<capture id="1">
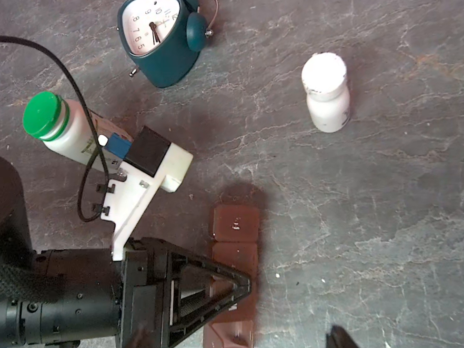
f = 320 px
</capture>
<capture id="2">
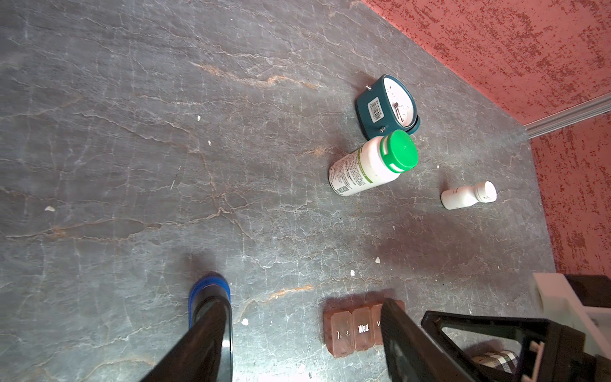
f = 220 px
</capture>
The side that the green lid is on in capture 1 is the left.
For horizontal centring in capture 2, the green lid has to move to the left.
